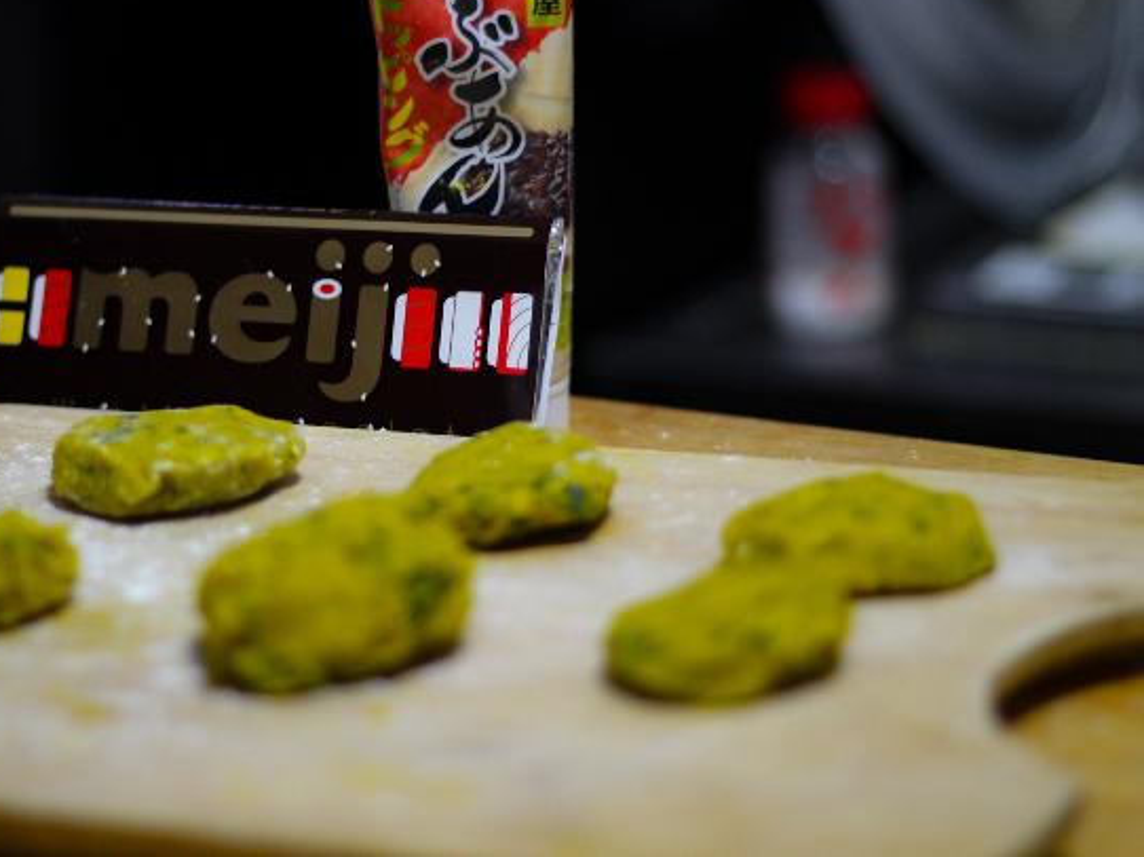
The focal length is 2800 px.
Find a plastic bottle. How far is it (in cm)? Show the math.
Pixel: (828, 214)
Endpoints: (824, 68), (830, 340)
Apparent size = sqrt((830 - 824)**2 + (340 - 68)**2) = 272 px
True size ~ 11.6 cm
Distance = focal length * true size / apparent size = 2800 * 11.6 / 272 = 119.4 cm
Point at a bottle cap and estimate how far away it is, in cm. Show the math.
Pixel: (824, 98)
Endpoints: (782, 93), (870, 100)
Apparent size = sqrt((870 - 782)**2 + (100 - 93)**2) = 88 px
True size ~ 3.8 cm
Distance = focal length * true size / apparent size = 2800 * 3.8 / 88 = 120.9 cm
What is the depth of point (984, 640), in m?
0.638
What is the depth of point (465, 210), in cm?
76.6
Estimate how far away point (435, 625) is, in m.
0.633
